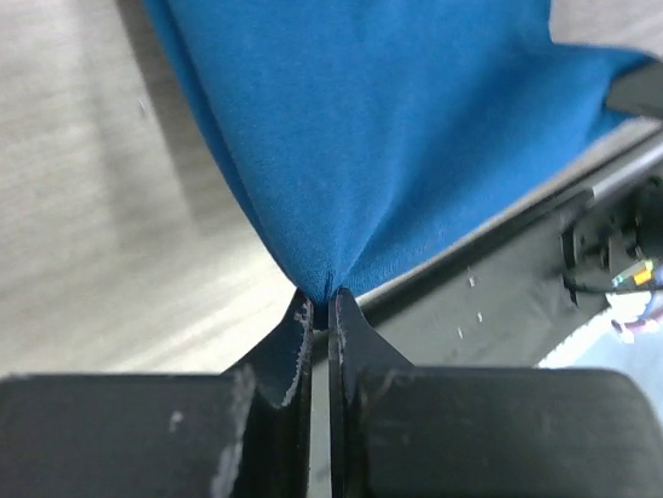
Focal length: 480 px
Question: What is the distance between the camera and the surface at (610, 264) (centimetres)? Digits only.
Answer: 35.9

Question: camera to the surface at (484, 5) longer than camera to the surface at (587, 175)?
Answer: No

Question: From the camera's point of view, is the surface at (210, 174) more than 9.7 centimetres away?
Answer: Yes

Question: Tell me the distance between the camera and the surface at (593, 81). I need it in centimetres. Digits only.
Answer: 21.8

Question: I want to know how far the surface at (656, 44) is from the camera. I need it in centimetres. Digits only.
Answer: 35.1

